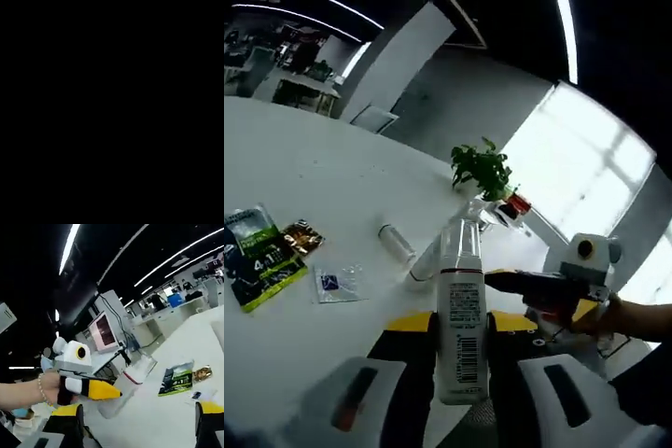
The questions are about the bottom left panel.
Estimate how far from the lens the white table at (159, 445) is. -> Its depth is about 18.0 cm.
How far away does pixel (114, 263) sit from the point where this was shot? -> Approximately 334.0 cm.
Distance from pixel (180, 422) to the white table at (159, 445)? -> Around 7.1 cm, point to point.
Distance of pixel (34, 365) relative to pixel (114, 263)? -> ~493.3 cm
Distance of pixel (180, 422) from the lens? -> About 20.3 cm.
How far into the scene is pixel (80, 256), counting from the camera? -> It's 60.2 cm away.
Depth ordering question: pixel (207, 412) in front of pixel (64, 378) relative to the camera? -> yes
Distance of pixel (206, 352) from the lens? -> 37.7 cm or so.
